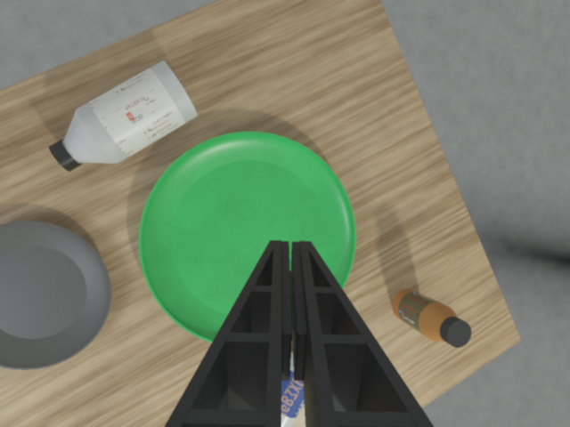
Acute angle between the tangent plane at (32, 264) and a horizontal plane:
0 deg
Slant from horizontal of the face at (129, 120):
16 deg
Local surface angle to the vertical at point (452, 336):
89 deg
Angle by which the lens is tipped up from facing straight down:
13 deg
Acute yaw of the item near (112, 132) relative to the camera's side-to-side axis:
33 deg
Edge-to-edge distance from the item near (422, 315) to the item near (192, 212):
8cm
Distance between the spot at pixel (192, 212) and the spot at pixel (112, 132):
12cm
